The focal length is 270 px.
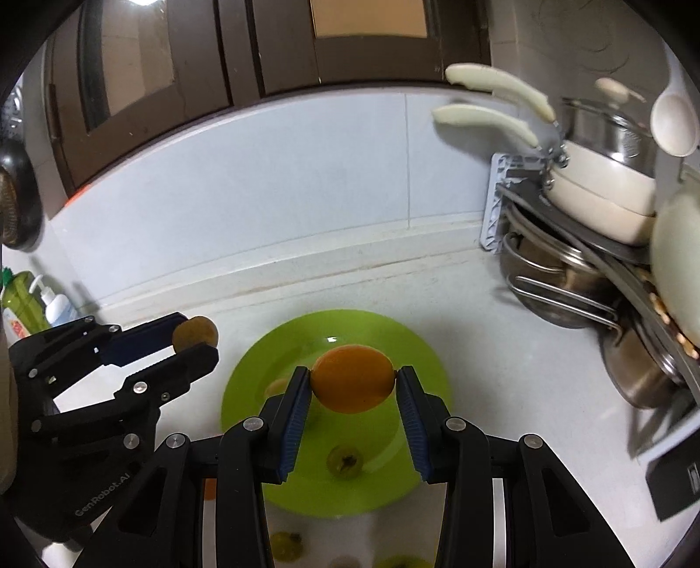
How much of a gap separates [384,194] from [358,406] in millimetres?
303

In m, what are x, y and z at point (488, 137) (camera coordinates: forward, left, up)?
(0.300, -0.192, 0.233)

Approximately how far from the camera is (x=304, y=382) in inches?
4.25

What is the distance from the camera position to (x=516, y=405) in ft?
0.72

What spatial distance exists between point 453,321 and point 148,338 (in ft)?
1.00

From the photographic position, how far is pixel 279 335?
29.7 cm

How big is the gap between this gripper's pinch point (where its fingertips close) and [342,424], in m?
0.13

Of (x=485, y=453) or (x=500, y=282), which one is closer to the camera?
(x=485, y=453)

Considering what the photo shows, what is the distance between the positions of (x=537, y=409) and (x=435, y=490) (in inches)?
5.19

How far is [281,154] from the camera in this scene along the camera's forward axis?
0.28 m

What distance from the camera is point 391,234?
1.245ft

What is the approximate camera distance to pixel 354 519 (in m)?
0.17

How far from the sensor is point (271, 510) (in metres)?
0.17

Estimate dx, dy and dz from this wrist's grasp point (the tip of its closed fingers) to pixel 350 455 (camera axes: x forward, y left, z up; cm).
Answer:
(5.4, 0.4, -8.3)

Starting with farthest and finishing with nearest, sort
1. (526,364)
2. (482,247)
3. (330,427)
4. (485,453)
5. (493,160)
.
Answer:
1. (482,247)
2. (493,160)
3. (526,364)
4. (330,427)
5. (485,453)

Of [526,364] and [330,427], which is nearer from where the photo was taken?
[330,427]

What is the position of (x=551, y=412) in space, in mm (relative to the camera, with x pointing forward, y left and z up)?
(204, -203, -116)

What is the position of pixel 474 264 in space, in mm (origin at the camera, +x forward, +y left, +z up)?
(384, -185, 54)

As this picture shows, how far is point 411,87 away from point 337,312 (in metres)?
0.33

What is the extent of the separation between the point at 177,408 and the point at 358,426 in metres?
0.22

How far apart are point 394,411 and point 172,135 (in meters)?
0.43

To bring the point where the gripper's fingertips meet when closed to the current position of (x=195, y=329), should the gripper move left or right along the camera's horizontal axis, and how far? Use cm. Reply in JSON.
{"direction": "left", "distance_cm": 8.8}

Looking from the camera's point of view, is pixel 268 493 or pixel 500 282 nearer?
pixel 268 493

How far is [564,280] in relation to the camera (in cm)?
23.4

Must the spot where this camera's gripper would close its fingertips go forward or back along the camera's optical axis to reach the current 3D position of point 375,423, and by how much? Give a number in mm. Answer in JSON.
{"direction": "forward", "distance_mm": 97}

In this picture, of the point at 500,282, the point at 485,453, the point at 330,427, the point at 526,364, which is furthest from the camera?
the point at 500,282

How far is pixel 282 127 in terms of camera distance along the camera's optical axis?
260mm
